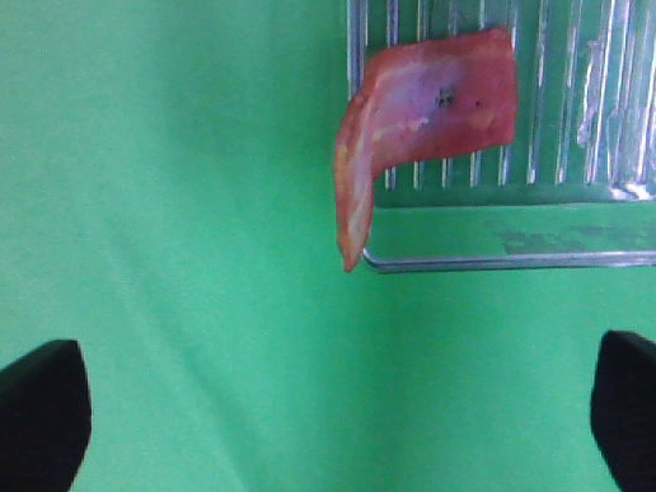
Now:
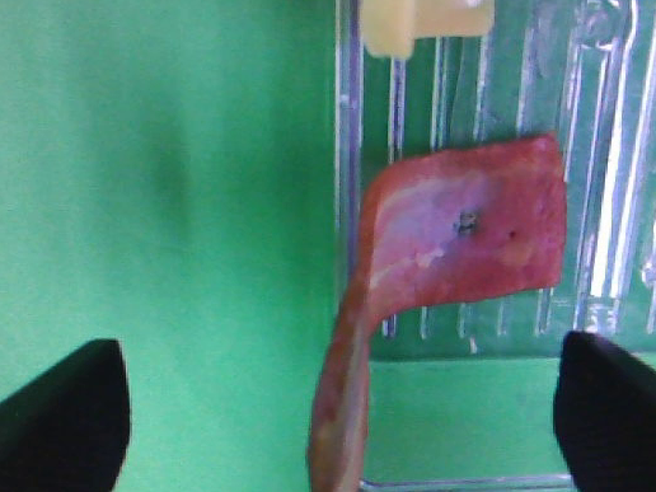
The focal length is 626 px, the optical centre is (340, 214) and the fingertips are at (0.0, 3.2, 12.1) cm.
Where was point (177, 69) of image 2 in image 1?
out of view
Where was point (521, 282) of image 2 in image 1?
[486, 140]
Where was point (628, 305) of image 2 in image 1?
[568, 163]
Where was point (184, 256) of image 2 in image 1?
[241, 124]
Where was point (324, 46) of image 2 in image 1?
out of view
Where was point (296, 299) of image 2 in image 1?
[321, 159]
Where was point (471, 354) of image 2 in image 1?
[451, 202]
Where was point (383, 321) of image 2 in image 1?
[385, 170]
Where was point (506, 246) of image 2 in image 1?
[474, 112]
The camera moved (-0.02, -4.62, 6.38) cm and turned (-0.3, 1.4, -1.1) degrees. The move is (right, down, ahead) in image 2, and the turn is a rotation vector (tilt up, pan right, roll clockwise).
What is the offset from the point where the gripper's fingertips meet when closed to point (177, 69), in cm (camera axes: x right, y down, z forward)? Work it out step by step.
Same point in image 1: out of view, so can't triangulate
Depth ≈ 15.4 cm
Right of the camera = (x − centre x) × depth ÷ focal length = (177 − 340) × 15.4 ÷ 626 = -4.0 cm
Down from the camera = (y − centre y) × depth ÷ focal length = (69 − 214) × 15.4 ÷ 626 = -3.6 cm
From the fingertips = (right, down, depth) − fingertips = (-4.0, -3.6, 15.4) − (0.0, 3.2, 12.1) = (-4.0, -6.8, 3.3) cm
Between the fingers? no
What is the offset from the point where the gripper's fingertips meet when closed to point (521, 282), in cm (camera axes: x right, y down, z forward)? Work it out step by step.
Same point in image 1: (486, 140)
Lens distortion: small
Without the rotation = (486, 140) rotated by (0.3, -1.4, 1.1) degrees = (471, 140)
Shift in y = 140 − 282 = -142 px
Pixels from centre = 140 − 214 = -74 px
Depth = (focal length × move down − pixels from centre × move ahead) ÷ shift = (626 × (-4.62) − (-74) × 6.38) ÷ (-142) = (-2892.12 − (-472.12)) ÷ (-142) = -2420 ÷ (-142) = 17.0 cm
Right of the camera = (x − centre x) × depth ÷ focal length = (521 − 340) × 17.0 ÷ 626 = 4.9 cm
Down from the camera = (y − centre y) × depth ÷ focal length = (282 − 214) × 17.0 ÷ 626 = 1.8 cm
From the fingertips = (right, down, depth) − fingertips = (4.9, 1.8, 17.0) − (0.0, 3.2, 12.1) = (4.9, -1.4, 4.9) cm
Between the fingers? no
